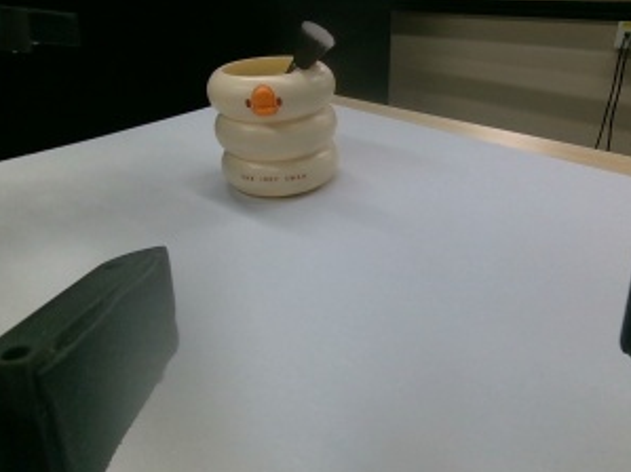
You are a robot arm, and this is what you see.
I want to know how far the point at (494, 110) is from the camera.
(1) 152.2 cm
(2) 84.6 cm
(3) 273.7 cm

(1) 152.2 cm

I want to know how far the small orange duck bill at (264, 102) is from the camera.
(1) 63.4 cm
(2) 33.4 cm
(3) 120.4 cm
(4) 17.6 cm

(2) 33.4 cm

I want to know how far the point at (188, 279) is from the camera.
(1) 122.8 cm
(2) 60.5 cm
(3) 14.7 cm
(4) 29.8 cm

(4) 29.8 cm

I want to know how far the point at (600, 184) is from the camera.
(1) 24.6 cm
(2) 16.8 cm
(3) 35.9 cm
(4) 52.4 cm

(3) 35.9 cm

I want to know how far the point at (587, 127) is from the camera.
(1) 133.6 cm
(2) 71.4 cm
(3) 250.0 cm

(1) 133.6 cm

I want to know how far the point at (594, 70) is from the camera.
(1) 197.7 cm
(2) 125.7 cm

(2) 125.7 cm

